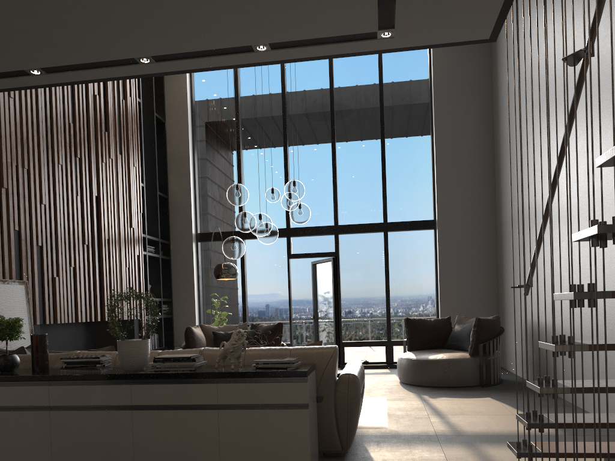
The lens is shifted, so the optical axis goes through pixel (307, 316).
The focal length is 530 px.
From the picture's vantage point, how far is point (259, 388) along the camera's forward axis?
326cm

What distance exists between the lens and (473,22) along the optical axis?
2939 mm

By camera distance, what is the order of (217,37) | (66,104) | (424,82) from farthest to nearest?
(424,82) > (66,104) > (217,37)

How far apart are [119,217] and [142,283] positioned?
3.63 ft

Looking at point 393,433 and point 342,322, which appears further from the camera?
point 342,322

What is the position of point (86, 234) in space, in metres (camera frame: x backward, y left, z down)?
(-6.47, 2.72, -1.00)

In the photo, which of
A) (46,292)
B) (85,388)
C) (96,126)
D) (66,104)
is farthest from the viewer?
(96,126)

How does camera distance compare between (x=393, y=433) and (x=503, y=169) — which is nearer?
(x=393, y=433)

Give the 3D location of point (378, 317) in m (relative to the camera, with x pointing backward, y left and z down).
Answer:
(-9.25, -1.24, 0.03)

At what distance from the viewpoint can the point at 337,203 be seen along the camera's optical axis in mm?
9281

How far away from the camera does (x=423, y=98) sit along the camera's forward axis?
29.8 feet

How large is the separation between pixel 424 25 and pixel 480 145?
626 cm

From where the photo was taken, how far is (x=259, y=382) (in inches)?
129

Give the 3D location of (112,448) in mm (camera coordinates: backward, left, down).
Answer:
(-3409, 1268, 861)

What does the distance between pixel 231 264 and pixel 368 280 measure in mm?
3236

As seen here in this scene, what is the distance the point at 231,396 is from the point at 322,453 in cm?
99

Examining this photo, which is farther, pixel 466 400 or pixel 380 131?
pixel 380 131

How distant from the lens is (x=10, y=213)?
16.9 ft

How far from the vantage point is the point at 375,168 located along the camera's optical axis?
9.21m

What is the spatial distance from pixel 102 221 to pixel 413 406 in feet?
14.9

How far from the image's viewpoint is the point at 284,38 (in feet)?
9.99

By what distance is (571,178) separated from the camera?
526 centimetres

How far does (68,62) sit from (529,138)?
18.1 feet
